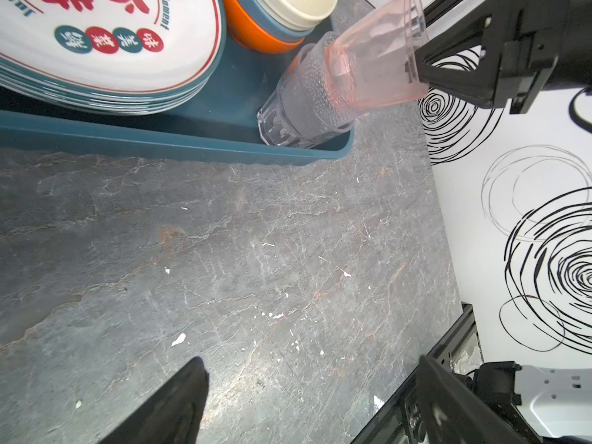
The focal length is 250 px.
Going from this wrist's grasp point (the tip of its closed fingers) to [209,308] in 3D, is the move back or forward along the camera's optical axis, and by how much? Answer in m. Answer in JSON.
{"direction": "forward", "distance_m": 0.139}

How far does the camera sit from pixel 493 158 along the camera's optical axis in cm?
57.3

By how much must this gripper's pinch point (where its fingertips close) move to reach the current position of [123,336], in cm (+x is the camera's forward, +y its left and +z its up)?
(9.9, 13.3, -2.7)

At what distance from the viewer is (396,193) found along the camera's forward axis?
0.485 meters

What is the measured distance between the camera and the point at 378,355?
0.364 meters

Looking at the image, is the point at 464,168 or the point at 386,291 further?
the point at 464,168

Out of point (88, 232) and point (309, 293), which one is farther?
point (309, 293)

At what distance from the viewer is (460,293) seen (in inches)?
25.46

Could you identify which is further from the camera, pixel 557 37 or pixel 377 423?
pixel 377 423

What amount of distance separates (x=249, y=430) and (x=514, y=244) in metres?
0.660

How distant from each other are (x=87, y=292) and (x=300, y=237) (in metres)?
0.201

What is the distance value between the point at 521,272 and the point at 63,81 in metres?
0.795

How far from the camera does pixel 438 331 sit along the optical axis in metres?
0.496

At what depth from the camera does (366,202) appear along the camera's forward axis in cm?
41.6

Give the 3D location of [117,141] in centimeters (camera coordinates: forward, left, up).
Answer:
(15.0, 10.1, 4.3)

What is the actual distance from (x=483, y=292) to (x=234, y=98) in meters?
0.707

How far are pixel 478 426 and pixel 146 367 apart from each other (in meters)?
0.218

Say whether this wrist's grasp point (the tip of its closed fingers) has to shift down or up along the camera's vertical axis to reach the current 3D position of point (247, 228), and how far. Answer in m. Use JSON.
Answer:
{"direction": "up", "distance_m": 0.046}

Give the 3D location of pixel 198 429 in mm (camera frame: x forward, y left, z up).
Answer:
(89, 34, -68)

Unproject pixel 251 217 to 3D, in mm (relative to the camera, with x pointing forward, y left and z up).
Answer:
(275, 47, 4)

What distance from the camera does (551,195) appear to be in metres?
0.499

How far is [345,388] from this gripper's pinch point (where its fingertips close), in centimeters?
27.1

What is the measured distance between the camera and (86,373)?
0.177 metres

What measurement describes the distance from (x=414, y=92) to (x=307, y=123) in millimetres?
99

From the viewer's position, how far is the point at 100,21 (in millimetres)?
193

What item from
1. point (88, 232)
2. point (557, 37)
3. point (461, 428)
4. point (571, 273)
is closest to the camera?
point (461, 428)

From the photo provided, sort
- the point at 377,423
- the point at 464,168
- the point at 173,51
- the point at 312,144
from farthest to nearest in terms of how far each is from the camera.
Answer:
the point at 464,168 > the point at 377,423 > the point at 312,144 > the point at 173,51
